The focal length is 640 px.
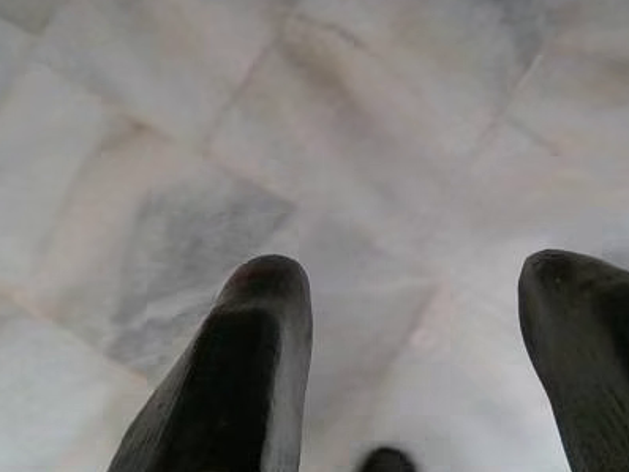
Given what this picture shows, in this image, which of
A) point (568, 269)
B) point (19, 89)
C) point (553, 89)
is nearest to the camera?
point (568, 269)

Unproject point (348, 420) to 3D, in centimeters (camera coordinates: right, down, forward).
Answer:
(3.5, 19.1, 65.9)

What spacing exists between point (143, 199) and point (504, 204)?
1.364 ft

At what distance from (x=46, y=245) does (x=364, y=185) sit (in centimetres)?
38.6

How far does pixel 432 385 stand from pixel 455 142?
26.4cm

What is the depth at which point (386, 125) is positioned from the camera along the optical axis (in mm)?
720

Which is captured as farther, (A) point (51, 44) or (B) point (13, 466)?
(A) point (51, 44)

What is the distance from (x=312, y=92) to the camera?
749 mm

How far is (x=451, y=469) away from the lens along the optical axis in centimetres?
63.0

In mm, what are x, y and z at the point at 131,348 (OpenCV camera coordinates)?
(-202, 125, 724)

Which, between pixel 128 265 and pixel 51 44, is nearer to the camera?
pixel 128 265

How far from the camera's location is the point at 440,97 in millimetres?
715

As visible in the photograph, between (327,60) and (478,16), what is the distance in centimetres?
18.2

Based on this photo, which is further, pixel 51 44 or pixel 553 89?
pixel 51 44

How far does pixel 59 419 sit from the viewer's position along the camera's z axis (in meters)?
0.722

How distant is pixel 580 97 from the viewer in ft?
2.255

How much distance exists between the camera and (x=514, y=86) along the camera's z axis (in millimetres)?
702

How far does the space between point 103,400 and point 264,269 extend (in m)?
0.685

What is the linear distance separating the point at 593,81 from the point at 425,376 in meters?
0.373

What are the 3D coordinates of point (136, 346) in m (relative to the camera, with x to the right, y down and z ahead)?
(-0.197, 0.123, 0.722)

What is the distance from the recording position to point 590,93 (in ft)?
2.253

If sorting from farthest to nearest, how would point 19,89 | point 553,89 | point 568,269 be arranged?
point 19,89, point 553,89, point 568,269

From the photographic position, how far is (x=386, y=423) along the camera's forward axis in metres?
0.651
